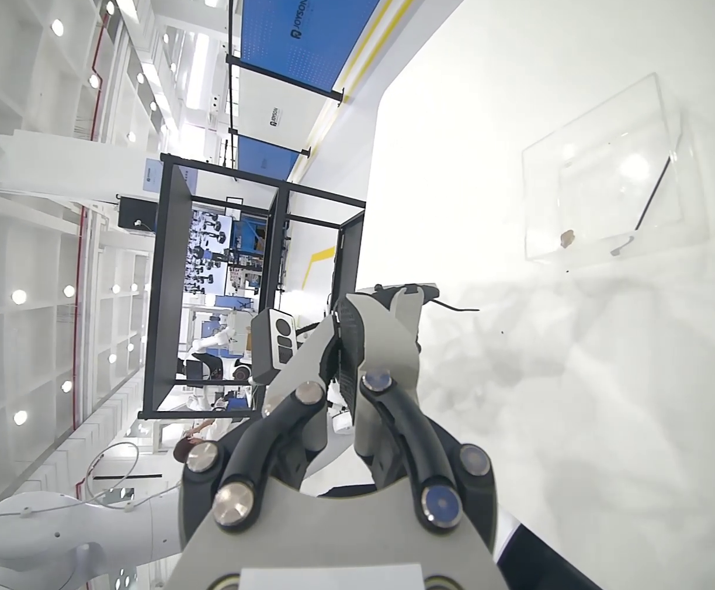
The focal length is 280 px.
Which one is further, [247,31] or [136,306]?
[136,306]

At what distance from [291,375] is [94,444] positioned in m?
5.435

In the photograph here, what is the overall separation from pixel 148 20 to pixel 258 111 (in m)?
2.380

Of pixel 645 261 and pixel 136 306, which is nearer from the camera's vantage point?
pixel 645 261

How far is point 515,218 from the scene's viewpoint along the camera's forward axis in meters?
0.283

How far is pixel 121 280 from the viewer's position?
14.381ft

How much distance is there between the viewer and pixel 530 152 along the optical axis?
0.272 meters

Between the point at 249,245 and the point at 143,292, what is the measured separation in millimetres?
2919

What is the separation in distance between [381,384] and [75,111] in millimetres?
4868

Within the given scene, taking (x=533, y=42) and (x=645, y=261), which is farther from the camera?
(x=533, y=42)

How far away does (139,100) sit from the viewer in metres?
3.927

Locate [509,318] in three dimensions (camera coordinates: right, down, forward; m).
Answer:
(0.145, 0.027, 0.276)

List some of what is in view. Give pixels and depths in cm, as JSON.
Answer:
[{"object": "tray", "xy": [537, 165], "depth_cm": 26.4}]

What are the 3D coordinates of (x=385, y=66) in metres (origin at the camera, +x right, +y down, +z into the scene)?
(0.201, -1.672, 2.048)

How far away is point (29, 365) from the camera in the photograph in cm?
279.0

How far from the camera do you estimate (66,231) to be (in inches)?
123.50

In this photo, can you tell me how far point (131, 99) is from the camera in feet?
12.349

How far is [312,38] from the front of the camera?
212.6 centimetres
